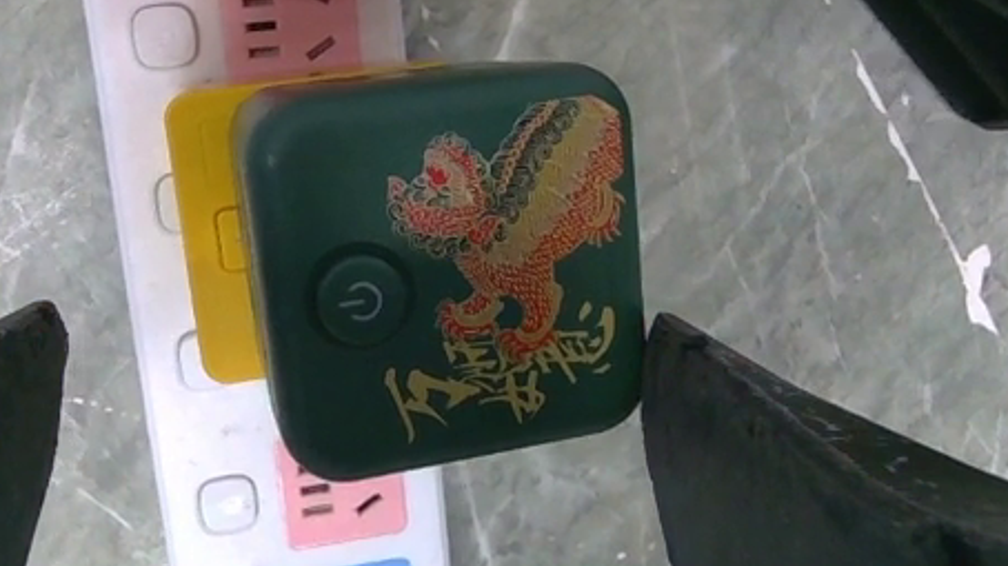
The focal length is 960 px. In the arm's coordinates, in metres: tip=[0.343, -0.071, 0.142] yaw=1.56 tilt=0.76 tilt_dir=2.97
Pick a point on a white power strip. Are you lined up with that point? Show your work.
White power strip: at (225, 487)
Where the gripper would land if it went straight down: (351, 326)
Error right in the image ≈ -0.023 m
Error up in the image ≈ -0.072 m
Image right, in the arm's axes = (cos(yaw), sin(yaw)) = (cos(1.56), sin(1.56)) = (0.011, 1.000)
Image up, in the arm's axes = (-sin(yaw), cos(yaw)) = (-1.000, 0.011)
Move = error right · image right + error up · image up = -0.023 · (0.011, 1.000) + (-0.072) · (-1.000, 0.011) = (0.072, -0.024) m
New position = tip + move = (0.343, -0.071) + (0.072, -0.024) = (0.415, -0.095) m
Length of the move = √(0.072² + (-0.024)²) = 0.076 m
Lined up (within 0.02 m)? 0.076 ≥ 0.02, so no
